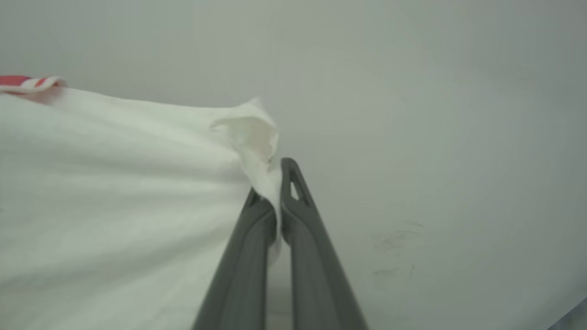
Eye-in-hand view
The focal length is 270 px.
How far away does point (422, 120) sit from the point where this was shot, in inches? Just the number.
16.5
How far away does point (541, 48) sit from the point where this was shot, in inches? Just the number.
13.2
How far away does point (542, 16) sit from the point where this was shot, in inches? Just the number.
12.5
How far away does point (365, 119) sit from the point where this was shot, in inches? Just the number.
16.4
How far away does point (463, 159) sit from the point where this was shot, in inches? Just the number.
18.0
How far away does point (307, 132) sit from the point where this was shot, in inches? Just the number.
16.7
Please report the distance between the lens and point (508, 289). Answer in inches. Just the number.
22.9
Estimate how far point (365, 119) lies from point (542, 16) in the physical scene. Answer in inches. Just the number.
9.7
